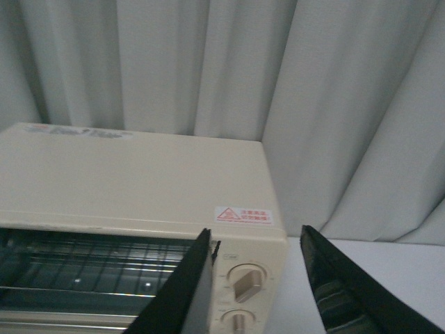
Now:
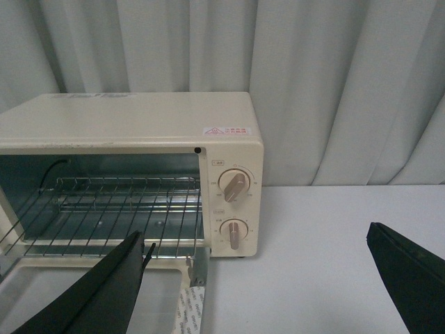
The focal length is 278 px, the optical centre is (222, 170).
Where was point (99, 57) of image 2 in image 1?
[91, 87]
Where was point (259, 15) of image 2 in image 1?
[287, 63]
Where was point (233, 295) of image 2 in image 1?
out of view
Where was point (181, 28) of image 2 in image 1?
[193, 65]
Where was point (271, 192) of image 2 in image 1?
hidden
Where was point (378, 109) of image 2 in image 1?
[403, 175]
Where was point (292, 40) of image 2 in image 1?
[320, 94]
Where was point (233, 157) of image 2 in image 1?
[251, 253]
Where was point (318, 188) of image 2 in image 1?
hidden
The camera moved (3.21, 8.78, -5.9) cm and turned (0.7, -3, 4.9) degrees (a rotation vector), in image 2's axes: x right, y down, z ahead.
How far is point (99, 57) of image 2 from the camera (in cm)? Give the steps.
In image 1: (91, 87)
Lens distortion: small
Corrected for the turn = (91, 87) rotated by (-0.7, 3, -4.9) degrees = (103, 103)
Parallax in y = 103 - 57 = 46 px
Pixels from centre = 103 - 170 = -67 px
Depth = (focal length × move down - pixels from centre × move ahead) / parallax = (278 × 8.78 - (-67) × (-5.9)) / 46 = (2440.84 - 395.3) / 46 = 2045.54 / 46 = 44.5 cm
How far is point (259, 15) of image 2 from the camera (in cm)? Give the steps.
In image 1: (287, 63)
Lens distortion: small
Corrected for the turn = (287, 63) rotated by (-0.7, 3, -4.9) degrees = (293, 60)
Parallax in y = 60 - 15 = 45 px
Pixels from centre = 60 - 170 = -110 px
Depth = (focal length × move down - pixels from centre × move ahead) / parallax = (278 × 8.78 - (-110) × (-5.9)) / 45 = (2440.84 - 649) / 45 = 1791.84 / 45 = 39.8 cm
